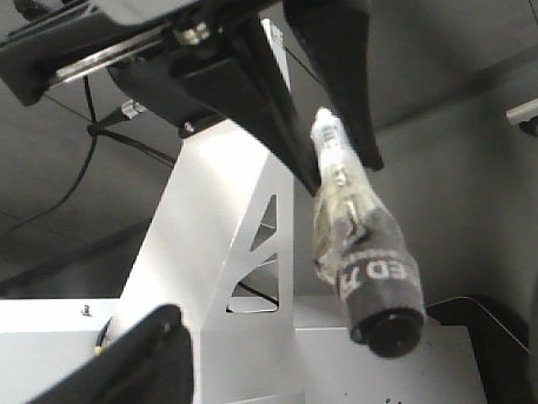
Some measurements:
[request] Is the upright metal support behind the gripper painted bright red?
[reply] No, the upright metal support is white.
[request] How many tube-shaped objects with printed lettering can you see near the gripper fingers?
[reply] There is one tube-shaped object with printed lettering.
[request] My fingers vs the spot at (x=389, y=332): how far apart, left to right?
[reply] Right by 0.5 centimeters.
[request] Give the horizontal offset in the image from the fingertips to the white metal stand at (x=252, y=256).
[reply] Left by 9.6 centimeters.
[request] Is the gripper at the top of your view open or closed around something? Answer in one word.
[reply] Closed
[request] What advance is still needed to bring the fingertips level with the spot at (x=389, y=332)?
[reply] 0.9 centimeters.
